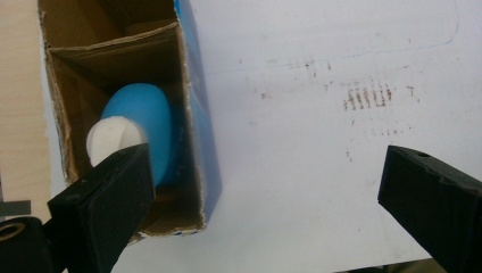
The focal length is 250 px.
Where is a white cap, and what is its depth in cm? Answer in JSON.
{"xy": [116, 133], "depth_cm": 14.3}
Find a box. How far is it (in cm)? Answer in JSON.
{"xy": [121, 42], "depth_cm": 18.0}
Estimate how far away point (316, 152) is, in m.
0.346
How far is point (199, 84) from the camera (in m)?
0.261
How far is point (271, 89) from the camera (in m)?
0.347
